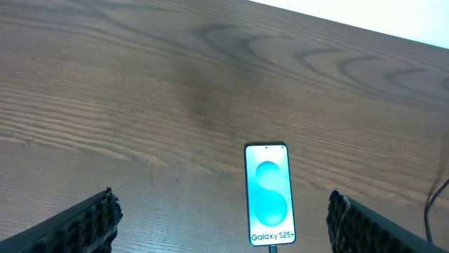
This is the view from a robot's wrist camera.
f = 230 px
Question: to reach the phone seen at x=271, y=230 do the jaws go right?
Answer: yes

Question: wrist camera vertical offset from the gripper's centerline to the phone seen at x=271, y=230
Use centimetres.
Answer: In the gripper's frame, the phone seen at x=271, y=230 sits relative to its pointing line, up or down, at 23.2 cm down.

